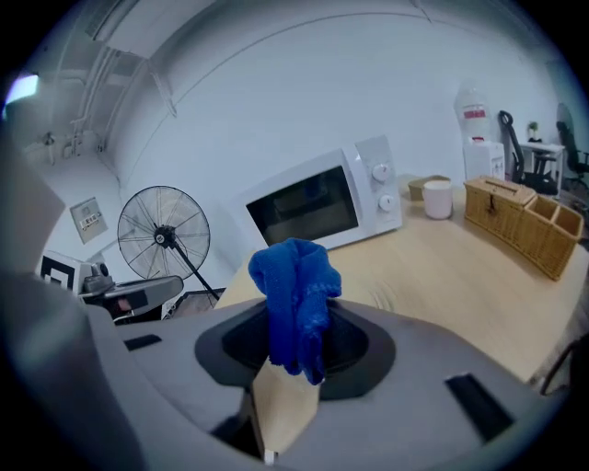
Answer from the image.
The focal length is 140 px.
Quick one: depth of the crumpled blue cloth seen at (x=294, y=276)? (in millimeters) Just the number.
94

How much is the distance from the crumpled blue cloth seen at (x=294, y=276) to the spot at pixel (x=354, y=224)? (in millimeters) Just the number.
318

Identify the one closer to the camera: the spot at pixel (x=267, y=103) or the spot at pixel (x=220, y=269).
spot at pixel (x=267, y=103)

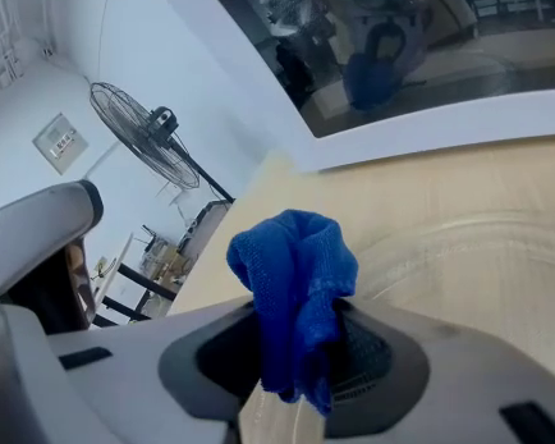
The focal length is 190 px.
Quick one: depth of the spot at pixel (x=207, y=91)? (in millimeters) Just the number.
1100

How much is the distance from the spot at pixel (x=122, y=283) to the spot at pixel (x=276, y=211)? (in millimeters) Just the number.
2910

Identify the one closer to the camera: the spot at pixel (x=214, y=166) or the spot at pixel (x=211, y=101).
spot at pixel (x=211, y=101)

